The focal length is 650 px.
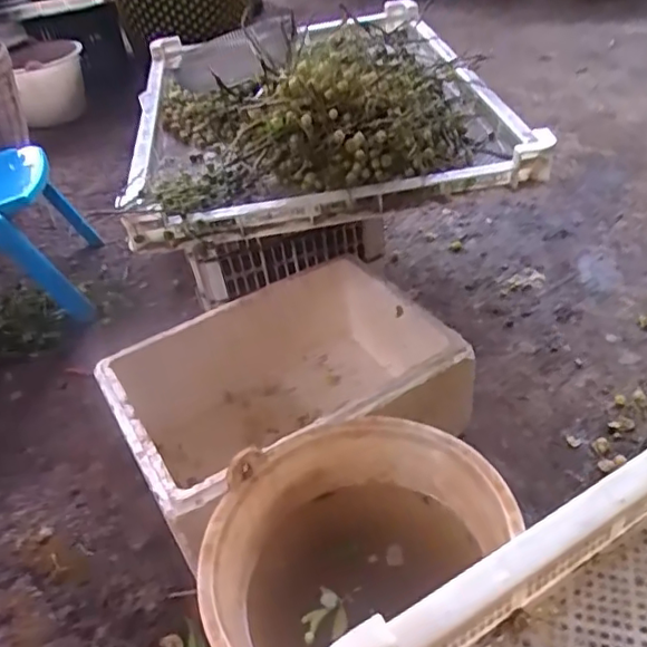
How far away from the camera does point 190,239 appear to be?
892 millimetres

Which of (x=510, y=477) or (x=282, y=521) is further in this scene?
(x=510, y=477)

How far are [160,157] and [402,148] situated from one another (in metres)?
0.45

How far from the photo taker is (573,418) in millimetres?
974

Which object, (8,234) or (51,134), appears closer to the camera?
(8,234)

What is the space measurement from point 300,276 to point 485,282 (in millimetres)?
407

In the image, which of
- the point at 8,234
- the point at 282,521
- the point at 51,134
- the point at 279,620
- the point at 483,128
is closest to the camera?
the point at 279,620

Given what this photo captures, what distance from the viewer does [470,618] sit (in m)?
0.41

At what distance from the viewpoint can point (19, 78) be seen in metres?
2.55

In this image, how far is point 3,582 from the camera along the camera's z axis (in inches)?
35.56

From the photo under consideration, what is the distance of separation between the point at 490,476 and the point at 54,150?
2.50 m

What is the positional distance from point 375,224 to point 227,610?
2.318 ft

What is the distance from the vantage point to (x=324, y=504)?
76.5 centimetres

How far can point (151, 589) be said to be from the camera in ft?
2.82

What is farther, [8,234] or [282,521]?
[8,234]

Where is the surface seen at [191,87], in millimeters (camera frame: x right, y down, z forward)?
(-267, -476, 1308)

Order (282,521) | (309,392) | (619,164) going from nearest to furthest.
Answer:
(282,521) → (309,392) → (619,164)

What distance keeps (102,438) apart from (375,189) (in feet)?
2.01

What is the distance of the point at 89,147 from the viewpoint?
2.47 metres

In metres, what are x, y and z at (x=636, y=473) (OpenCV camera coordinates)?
(0.227, 0.109, 0.464)

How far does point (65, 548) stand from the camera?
0.93 metres

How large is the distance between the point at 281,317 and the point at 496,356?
370mm

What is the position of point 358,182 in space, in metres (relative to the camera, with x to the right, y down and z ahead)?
(0.047, -0.190, 0.868)
